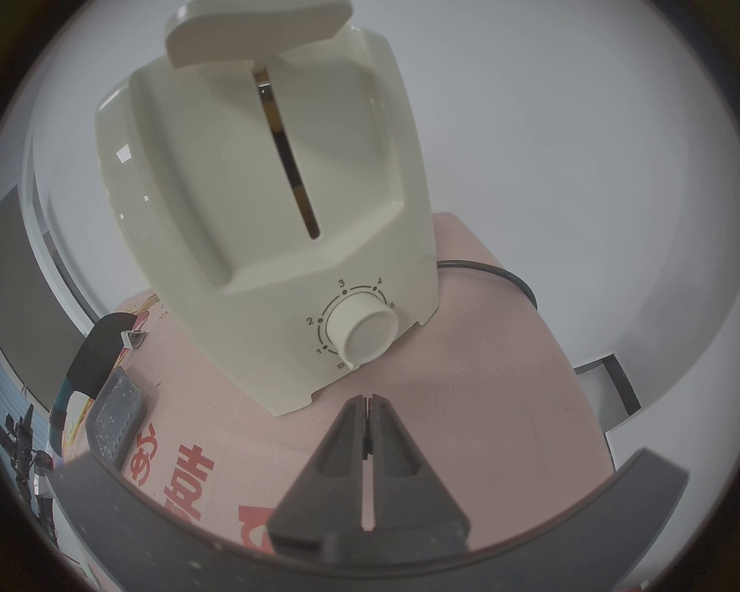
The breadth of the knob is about 2.6 cm.
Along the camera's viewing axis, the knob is 7.8 cm out.
